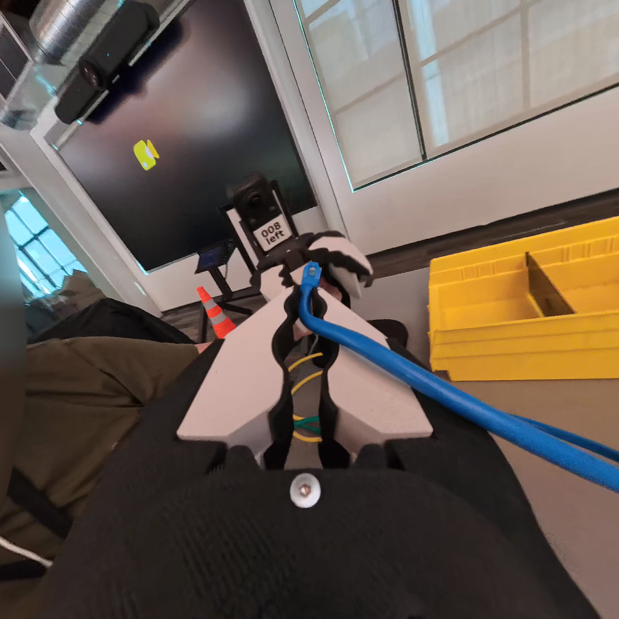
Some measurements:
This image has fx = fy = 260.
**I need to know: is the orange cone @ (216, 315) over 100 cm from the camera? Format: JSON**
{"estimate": true}

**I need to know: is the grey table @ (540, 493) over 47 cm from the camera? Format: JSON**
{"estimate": false}

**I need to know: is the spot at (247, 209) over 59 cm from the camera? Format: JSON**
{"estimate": false}

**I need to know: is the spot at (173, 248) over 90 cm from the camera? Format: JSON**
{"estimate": true}

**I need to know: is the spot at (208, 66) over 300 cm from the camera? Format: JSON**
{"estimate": false}

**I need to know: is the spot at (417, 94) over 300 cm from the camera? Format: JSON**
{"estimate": false}

